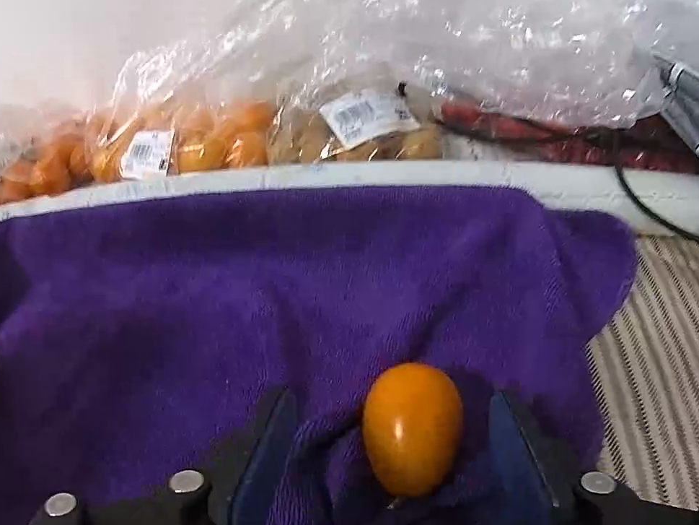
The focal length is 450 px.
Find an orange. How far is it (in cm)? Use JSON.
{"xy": [412, 409], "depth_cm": 12.5}
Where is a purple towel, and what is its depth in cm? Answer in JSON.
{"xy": [140, 327], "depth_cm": 19.0}
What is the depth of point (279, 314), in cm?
18.8
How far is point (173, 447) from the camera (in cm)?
14.7
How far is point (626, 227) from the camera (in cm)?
17.4
